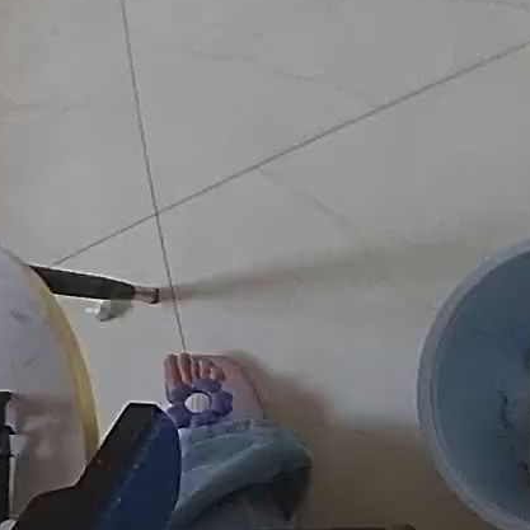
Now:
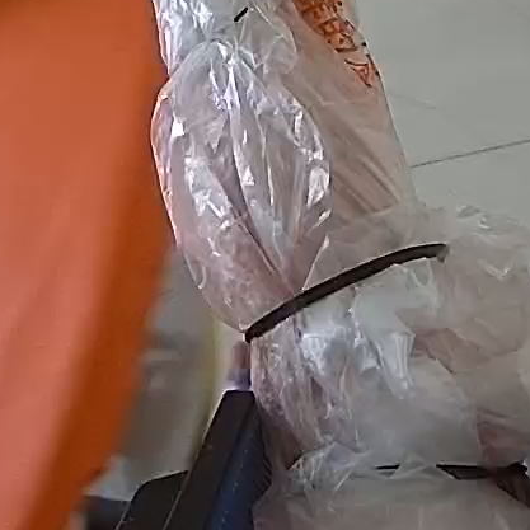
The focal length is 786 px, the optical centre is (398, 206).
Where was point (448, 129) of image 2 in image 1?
[332, 97]
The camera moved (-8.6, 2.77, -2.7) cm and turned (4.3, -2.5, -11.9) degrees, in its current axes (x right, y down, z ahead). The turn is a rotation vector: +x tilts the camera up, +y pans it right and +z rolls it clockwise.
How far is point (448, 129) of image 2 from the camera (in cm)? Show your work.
Same point in image 1: (332, 97)
Lens distortion: small
Corrected for the turn = (332, 97) rotated by (-4.3, 2.5, 11.9) degrees = (384, 149)
Disparity in x = 384 − 448 = -64 px
Pixels from centre = 384 − 398 = -14 px
Depth = (focal length × move right − pixels from centre × move ahead) ÷ disparity = (786 × (-8.6) − (-14) × (-2.7)) ÷ (-64) = (-6759.6 − 37.8) ÷ (-64) = -6797.4 ÷ (-64) = 106.2 cm
